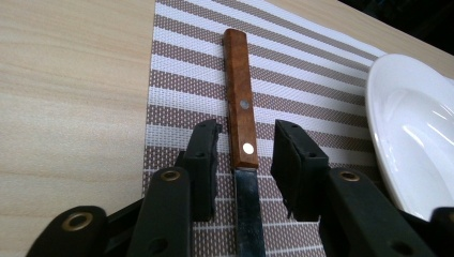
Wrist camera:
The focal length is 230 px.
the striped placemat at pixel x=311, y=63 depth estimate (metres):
0.201
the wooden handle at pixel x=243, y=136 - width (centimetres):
1.4
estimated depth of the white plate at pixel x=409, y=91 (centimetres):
19.9
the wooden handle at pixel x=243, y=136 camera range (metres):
0.121
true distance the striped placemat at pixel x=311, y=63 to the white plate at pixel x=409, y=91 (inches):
3.5
